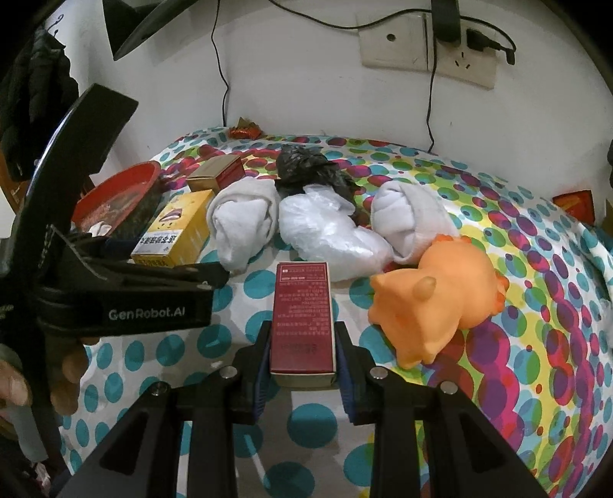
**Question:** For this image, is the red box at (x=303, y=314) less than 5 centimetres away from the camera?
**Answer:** no

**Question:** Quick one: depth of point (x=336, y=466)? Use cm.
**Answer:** 8.2 centimetres

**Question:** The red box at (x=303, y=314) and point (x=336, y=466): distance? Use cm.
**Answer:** 8.1 centimetres

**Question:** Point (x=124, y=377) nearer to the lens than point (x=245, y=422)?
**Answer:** no

